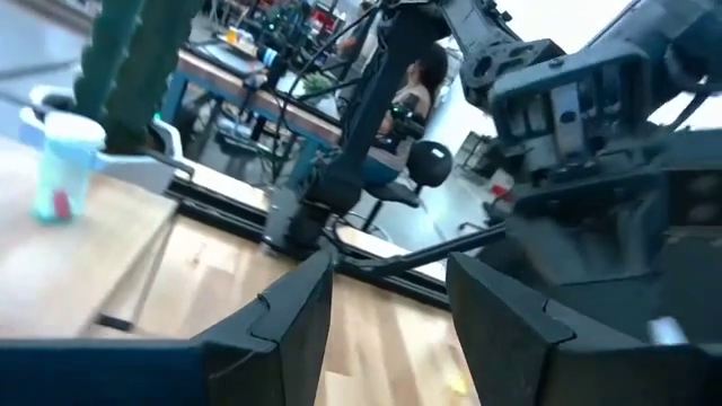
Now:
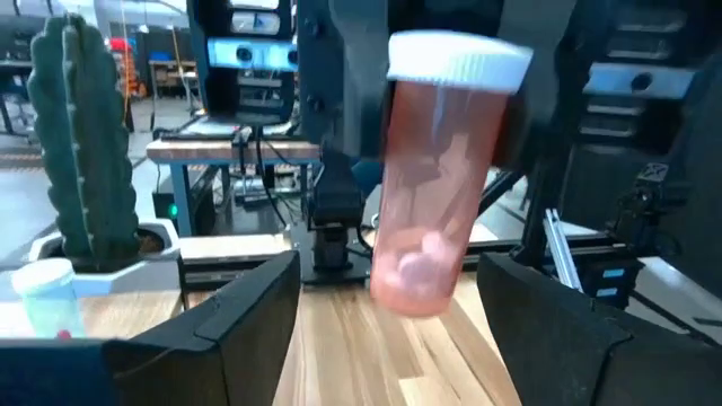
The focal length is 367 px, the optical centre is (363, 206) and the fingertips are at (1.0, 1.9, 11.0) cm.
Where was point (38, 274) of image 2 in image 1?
[75, 130]
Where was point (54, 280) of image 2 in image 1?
[82, 141]
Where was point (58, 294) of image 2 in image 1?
[71, 156]
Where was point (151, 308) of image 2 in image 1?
[145, 207]
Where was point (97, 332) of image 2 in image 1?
[88, 207]
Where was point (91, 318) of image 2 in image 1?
[85, 191]
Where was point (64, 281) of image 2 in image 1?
[90, 147]
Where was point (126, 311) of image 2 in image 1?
[121, 199]
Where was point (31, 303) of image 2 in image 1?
[48, 155]
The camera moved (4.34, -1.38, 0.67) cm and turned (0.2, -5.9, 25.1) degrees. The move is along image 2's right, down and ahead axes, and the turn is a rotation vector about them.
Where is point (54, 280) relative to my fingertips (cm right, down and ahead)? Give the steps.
In image 1: (82, 141)
Lens distortion: small
Without the rotation = (82, 141) rotated by (-0.2, 5.9, -25.1) degrees = (136, 256)
Shift in x = 136 - 54 = 82 px
Pixels from centre = 136 - 363 = -227 px
Depth = (focal length · move right - pixels from centre · move ahead) / shift = (367 · 4.34 - (-227) · 0.67) / 82 = (1592.78 - (-152.09)) / 82 = 1744.87 / 82 = 21.3 cm
Right of the camera ≈ -18.2 cm
Down from the camera ≈ 4.4 cm
Offset = (right, down, depth) - fingertips = (-18.2, 4.4, 21.3) - (1.0, 1.9, 11.0) = (-19.2, 2.5, 10.3) cm
Between the fingers? no
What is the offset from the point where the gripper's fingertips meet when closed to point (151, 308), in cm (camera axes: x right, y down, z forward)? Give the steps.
In image 1: (145, 207)
Lens distortion: small
Without the rotation = (145, 207) rotated by (-0.2, 5.9, -25.1) degrees = (212, 288)
Shift in x = 212 - 151 = 61 px
Pixels from centre = 212 - 363 = -151 px
Depth = (focal length · move right - pixels from centre · move ahead) / shift = (367 · 4.34 - (-151) · 0.67) / 61 = (1592.78 - (-101.17)) / 61 = 1693.95 / 61 = 27.8 cm
Right of the camera ≈ -16.3 cm
Down from the camera ≈ 7.8 cm
Offset = (right, down, depth) - fingertips = (-16.3, 7.8, 27.8) - (1.0, 1.9, 11.0) = (-17.3, 5.9, 16.8) cm
Between the fingers? no
